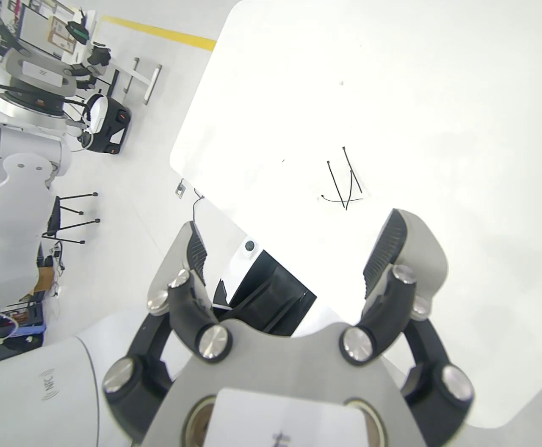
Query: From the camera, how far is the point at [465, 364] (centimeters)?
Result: Looks like 27.3 cm.
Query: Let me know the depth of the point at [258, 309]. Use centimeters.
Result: Looks like 80.6 cm.
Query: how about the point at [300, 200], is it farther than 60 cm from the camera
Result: No.
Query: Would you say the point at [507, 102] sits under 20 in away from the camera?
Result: Yes.
